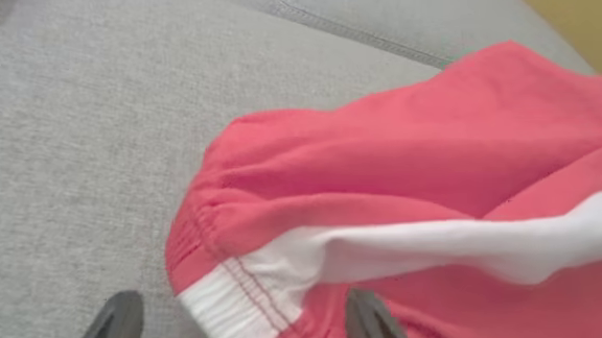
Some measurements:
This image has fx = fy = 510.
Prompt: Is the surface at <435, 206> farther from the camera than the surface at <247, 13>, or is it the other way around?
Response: The surface at <247, 13>.

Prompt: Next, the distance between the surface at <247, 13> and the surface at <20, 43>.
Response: 17.2 cm.

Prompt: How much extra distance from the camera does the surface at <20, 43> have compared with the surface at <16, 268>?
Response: 8.7 cm.

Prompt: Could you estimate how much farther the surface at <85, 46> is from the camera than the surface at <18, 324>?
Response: 11.6 cm.

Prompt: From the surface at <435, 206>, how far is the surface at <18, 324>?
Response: 11.5 cm.

